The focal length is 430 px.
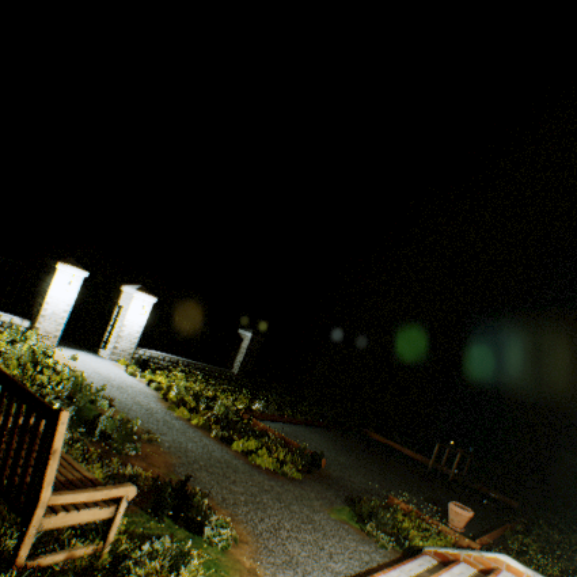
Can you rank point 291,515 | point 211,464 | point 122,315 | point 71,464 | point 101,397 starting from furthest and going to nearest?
point 122,315 > point 101,397 > point 211,464 > point 291,515 > point 71,464

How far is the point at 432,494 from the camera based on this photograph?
10691 mm

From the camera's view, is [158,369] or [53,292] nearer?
[53,292]

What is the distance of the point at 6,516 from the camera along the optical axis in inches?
144

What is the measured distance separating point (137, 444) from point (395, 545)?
4515mm

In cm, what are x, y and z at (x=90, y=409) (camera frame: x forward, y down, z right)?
(800, 233, -371)

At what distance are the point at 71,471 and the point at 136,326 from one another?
406 inches

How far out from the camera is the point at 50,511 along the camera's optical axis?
10.8 feet

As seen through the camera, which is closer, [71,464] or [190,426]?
[71,464]

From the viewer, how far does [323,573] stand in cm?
497

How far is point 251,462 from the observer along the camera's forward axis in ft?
27.1

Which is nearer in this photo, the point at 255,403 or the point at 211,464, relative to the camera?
the point at 211,464

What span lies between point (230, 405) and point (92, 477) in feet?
23.3

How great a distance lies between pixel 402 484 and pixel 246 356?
8.92m

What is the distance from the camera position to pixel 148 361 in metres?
13.9

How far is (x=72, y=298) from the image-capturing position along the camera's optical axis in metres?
12.4

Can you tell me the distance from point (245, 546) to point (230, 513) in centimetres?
72

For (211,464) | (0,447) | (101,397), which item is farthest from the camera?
(101,397)

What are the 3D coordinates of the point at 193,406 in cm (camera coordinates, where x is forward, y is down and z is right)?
(1027, 294, -229)

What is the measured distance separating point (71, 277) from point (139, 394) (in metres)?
4.14

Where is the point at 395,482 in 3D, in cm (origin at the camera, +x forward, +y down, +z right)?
(1045, 497, 271)

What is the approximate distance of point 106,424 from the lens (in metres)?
7.05

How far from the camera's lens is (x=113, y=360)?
13.6 meters
